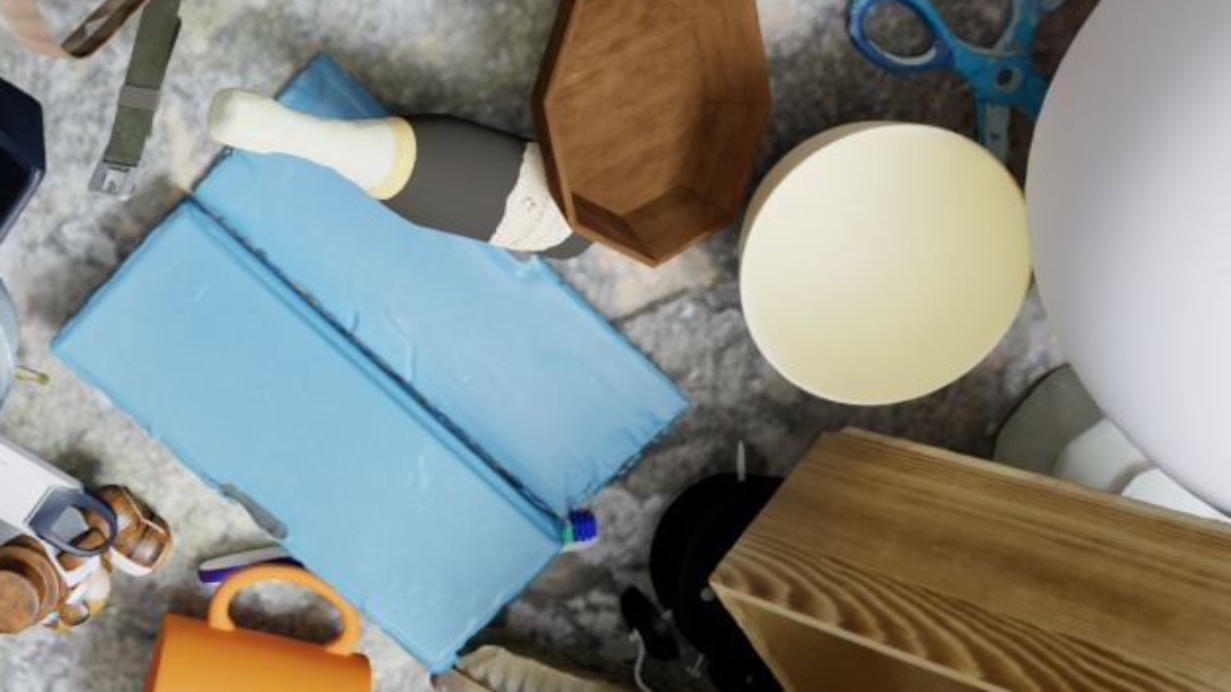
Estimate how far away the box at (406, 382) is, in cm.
77.7
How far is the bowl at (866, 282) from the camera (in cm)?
74.7
